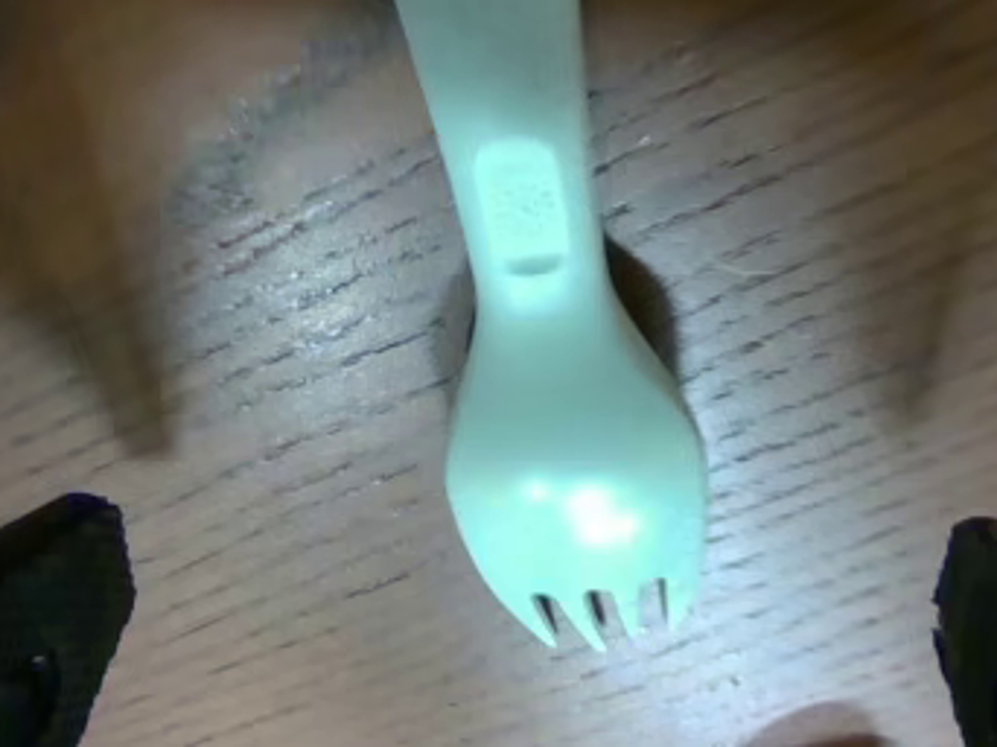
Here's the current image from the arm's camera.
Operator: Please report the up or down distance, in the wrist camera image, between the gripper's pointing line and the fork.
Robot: Up: 14 millimetres
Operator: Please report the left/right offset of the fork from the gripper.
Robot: Right: 5 millimetres
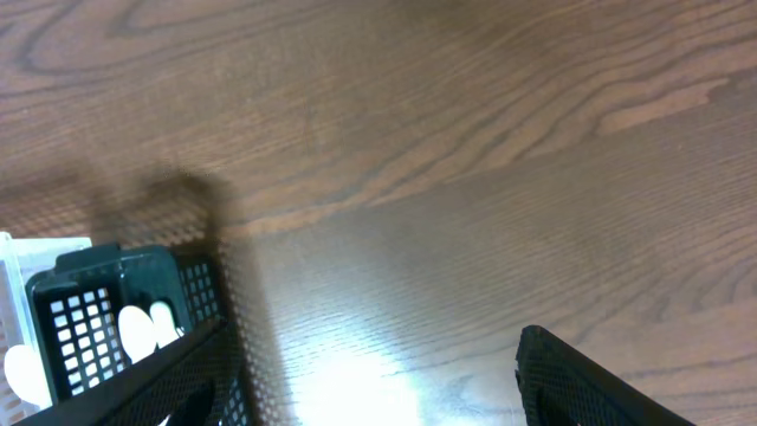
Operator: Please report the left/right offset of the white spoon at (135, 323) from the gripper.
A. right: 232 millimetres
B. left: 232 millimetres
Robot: B
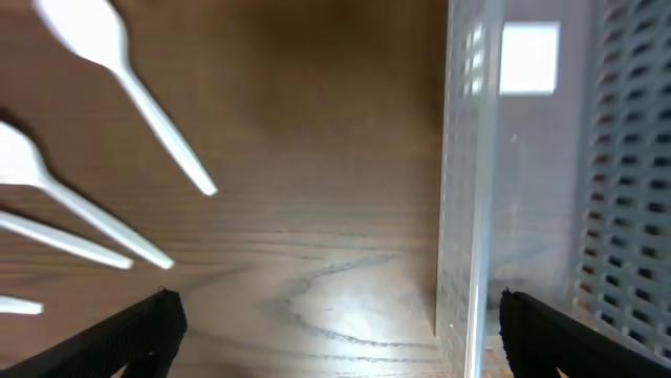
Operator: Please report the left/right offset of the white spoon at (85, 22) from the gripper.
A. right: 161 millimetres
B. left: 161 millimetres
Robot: B
